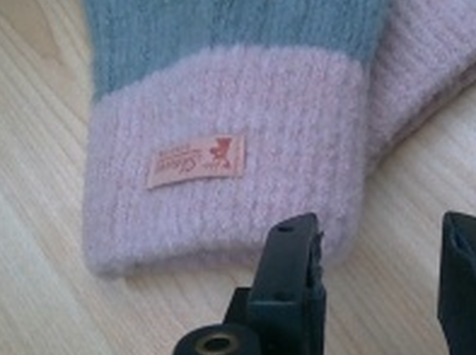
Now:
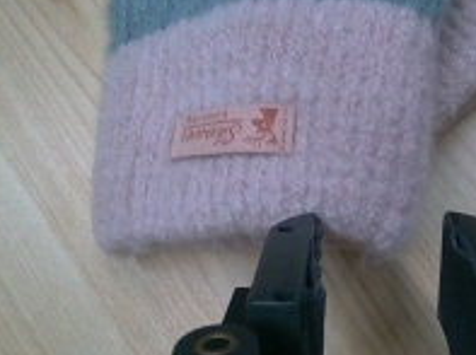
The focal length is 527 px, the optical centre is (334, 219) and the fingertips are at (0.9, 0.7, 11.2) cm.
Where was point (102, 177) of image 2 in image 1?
[90, 209]
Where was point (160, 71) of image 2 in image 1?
[138, 115]
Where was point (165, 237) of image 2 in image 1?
[142, 257]
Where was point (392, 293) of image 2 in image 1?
[345, 298]
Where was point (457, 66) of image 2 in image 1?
[390, 100]
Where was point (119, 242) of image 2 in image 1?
[106, 265]
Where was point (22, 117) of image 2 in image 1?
[18, 159]
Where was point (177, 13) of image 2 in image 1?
[152, 65]
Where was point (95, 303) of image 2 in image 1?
[86, 320]
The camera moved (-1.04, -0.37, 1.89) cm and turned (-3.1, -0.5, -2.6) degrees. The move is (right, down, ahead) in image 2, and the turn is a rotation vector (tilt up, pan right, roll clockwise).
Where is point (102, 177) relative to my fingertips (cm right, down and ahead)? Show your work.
Same point in image 1: (90, 209)
Lens distortion: small
Corrected for the turn = (90, 209) rotated by (3.1, 0.5, 2.6) degrees = (96, 170)
Disparity in y = 170 − 177 = -7 px, too small to triangulate
Estimated depth ≈ 12.6 cm
Right of the camera = (x − centre x) × depth / focal length = (102 − 334) × 12.6 / 527 = -5.5 cm
Down from the camera = (y − centre y) × depth / focal length = (177 − 219) × 12.6 / 527 = -1.0 cm
From the fingertips = (right, down, depth) − fingertips = (-5.5, -1.0, 12.6) − (0.9, 0.7, 11.2) = (-6.4, -1.7, 1.4) cm
Is that point where the fingertips would close? no
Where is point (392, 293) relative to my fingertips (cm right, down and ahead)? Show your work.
Same point in image 1: (345, 298)
Lens distortion: small
Corrected for the turn = (345, 298) rotated by (3.1, 0.5, 2.6) degrees = (347, 270)
Disparity in x = 347 − 392 = -45 px
Pixels from centre = 347 − 334 = 13 px
Depth = (focal length × move right − pixels from centre × move ahead) / disparity = (527 × (-1.04) − 13 × 1.89) / (-45) = (-548.08 − 24.57) / (-45) = -572.65 / (-45) = 12.7 cm
Right of the camera = (x − centre x) × depth / focal length = (392 − 334) × 12.7 / 527 = 1.4 cm
Down from the camera = (y − centre y) × depth / focal length = (293 − 219) × 12.7 / 527 = 1.8 cm
From the fingertips = (right, down, depth) − fingertips = (1.4, 1.8, 12.7) − (0.9, 0.7, 11.2) = (0.5, 1.1, 1.5) cm
Is that point where the fingertips would close? maybe
